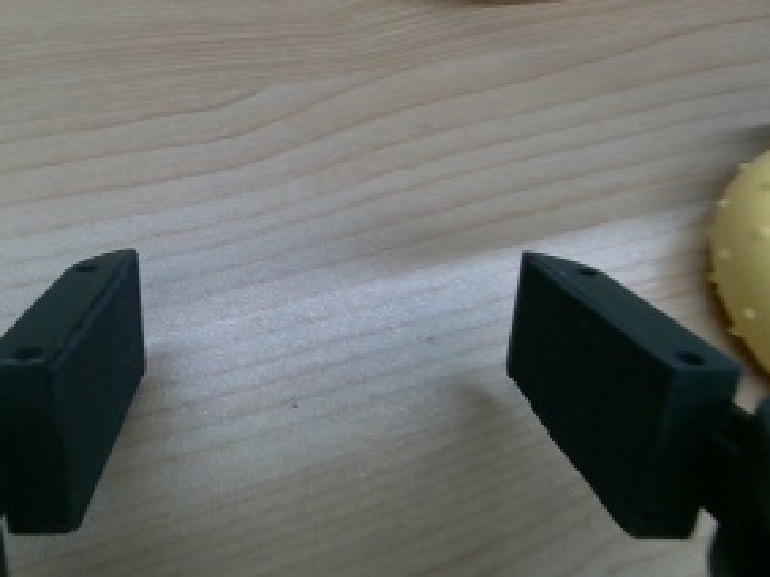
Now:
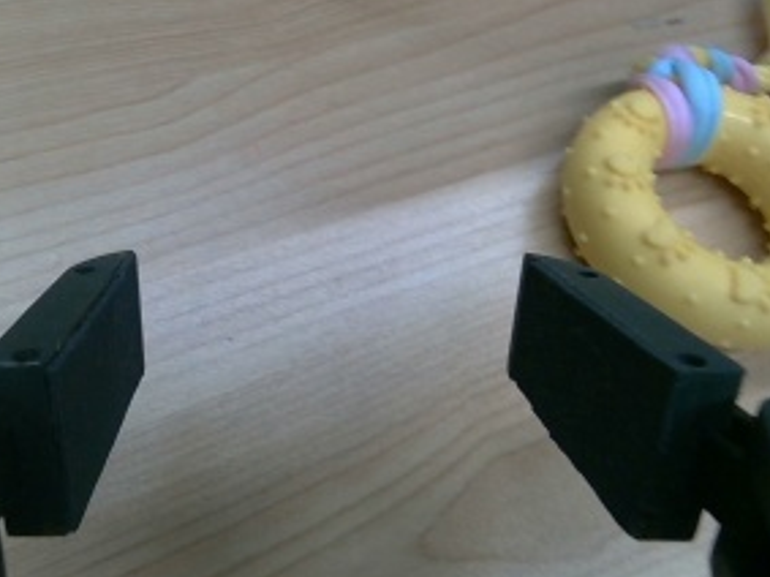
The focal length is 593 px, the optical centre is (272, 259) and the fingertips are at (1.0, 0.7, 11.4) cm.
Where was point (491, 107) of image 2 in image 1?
[613, 145]
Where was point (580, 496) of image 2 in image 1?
out of view
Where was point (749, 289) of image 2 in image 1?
out of view
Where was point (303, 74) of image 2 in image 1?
[391, 92]
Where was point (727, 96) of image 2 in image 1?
out of view
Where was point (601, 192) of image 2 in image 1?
out of view
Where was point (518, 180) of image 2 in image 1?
[647, 235]
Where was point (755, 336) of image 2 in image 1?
out of view
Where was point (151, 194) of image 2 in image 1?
[207, 218]
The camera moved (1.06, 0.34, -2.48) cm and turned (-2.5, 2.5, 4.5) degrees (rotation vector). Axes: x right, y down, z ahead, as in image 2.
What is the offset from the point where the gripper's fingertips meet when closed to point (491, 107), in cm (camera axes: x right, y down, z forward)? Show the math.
Match in image 1: (613, 145)
Lens distortion: small
With the camera's turn undone = (613, 145) rotated by (2.5, -2.5, -4.5) degrees = (572, 96)
Disparity in x = 572 − 491 = 81 px
Pixels from centre = 572 − 272 = 300 px
Depth = (focal length × move right − pixels from centre × move ahead) / disparity = (593 × 1.06 − 300 × (-2.48)) / 81 = (628.58 − (-744)) / 81 = 1372.58 / 81 = 16.9 cm
Right of the camera = (x − centre x) × depth / focal length = (491 − 272) × 16.9 / 593 = 6.2 cm
Down from the camera = (y − centre y) × depth / focal length = (107 − 259) × 16.9 / 593 = -4.3 cm
Offset = (right, down, depth) − fingertips = (6.2, -4.3, 16.9) − (1.0, 0.7, 11.4) = (5.2, -5.0, 5.5) cm
Would the fingertips close on that exact spot? no
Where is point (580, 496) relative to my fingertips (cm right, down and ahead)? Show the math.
Match in image 1: out of view, so can't triangulate
Estimated depth ≈ 12.0 cm
Right of the camera = (x − centre x) × depth / focal length = (580 − 272) × 12.0 / 593 = 6.2 cm
Down from the camera = (y − centre y) × depth / focal length = (496 − 259) × 12.0 / 593 = 4.8 cm
Offset = (right, down, depth) − fingertips = (6.2, 4.8, 12.0) − (1.0, 0.7, 11.4) = (5.2, 4.1, 0.6) cm
Would the fingertips close on that exact spot? no
